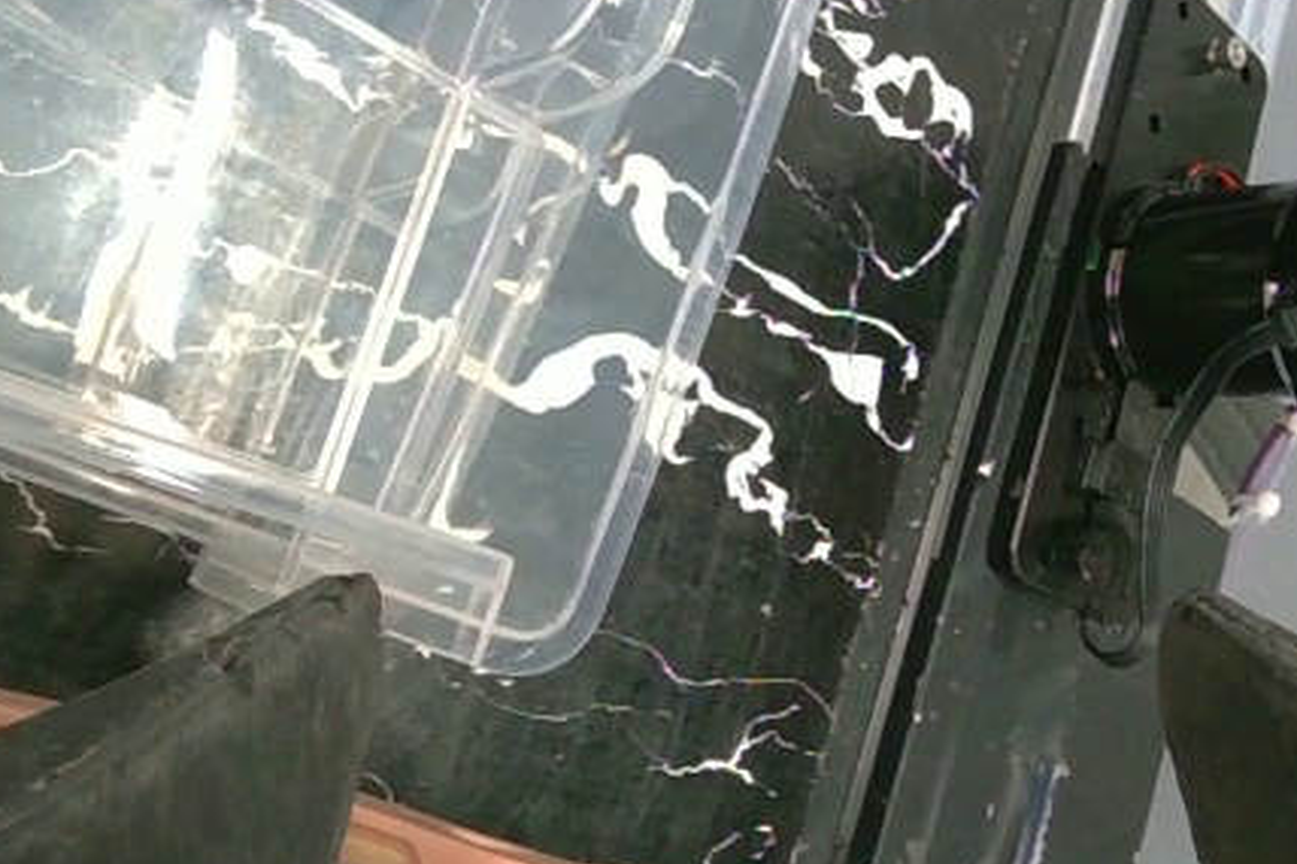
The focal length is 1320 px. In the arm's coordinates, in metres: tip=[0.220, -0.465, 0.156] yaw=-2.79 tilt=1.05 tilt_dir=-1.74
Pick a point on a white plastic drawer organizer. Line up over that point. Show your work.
White plastic drawer organizer: pixel (116, 46)
Spot straight below the gripper: (315, 531)
Offset right in the image ≈ -0.035 m
Offset up in the image ≈ 0.085 m
Image right, in the arm's axes = (cos(yaw), sin(yaw)) = (cos(-2.79), sin(-2.79)) = (-0.939, -0.344)
Image up, in the arm's axes = (-sin(yaw), cos(yaw)) = (0.344, -0.939)
Move = offset right × image right + offset up × image up = -0.035 × (-0.939, -0.344) + 0.085 × (0.344, -0.939) = (0.062, -0.068) m
Target = tip + move = (0.220, -0.465) + (0.062, -0.068) = (0.282, -0.533) m
Distance to move = √(0.062² + (-0.068)²) = 0.092 m
Lined up before the move (within 0.02 m)? 0.092 ≥ 0.02, so no
